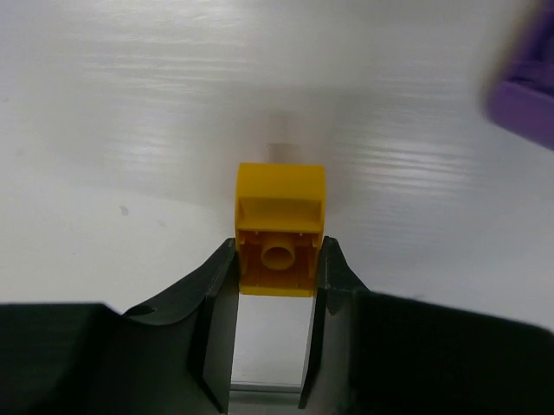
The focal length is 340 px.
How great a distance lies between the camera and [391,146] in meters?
0.147

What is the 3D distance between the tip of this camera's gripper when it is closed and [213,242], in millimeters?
39

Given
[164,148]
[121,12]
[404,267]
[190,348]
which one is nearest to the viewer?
[190,348]

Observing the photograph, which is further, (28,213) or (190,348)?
(28,213)

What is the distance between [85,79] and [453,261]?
0.196 meters

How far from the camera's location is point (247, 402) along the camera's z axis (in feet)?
0.884

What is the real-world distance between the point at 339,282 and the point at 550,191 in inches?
5.17

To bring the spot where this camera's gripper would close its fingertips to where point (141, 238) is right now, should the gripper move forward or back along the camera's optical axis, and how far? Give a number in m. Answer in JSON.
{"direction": "forward", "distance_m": 0.027}

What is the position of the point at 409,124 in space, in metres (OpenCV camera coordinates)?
(0.055, -0.036, 0.142)

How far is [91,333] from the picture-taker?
0.042 meters

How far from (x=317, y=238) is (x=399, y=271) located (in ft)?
0.274

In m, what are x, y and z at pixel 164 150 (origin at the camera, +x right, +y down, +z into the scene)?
(-0.050, -0.026, 0.149)

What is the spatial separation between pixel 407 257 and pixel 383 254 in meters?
0.013

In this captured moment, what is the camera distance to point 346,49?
0.413 feet

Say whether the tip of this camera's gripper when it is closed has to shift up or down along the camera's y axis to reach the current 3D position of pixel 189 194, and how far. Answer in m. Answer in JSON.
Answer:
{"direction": "up", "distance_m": 0.024}

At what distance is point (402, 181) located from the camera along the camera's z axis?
157 mm

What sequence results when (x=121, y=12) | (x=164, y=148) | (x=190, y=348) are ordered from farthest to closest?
(x=164, y=148)
(x=121, y=12)
(x=190, y=348)

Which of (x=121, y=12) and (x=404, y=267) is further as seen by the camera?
(x=404, y=267)

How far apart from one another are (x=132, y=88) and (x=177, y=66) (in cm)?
2.1

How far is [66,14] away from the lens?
0.120 meters

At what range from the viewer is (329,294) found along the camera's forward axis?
0.278 ft

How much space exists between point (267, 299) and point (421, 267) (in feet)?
0.291

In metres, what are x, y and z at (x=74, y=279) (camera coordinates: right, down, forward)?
(-0.116, 0.040, 0.194)

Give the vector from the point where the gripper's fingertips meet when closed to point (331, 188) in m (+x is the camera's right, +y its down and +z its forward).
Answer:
(0.032, -0.027, 0.009)

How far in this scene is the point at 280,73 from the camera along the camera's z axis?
13.1 cm

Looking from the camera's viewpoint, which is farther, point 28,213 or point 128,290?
point 128,290

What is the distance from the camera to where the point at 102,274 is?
0.629 ft
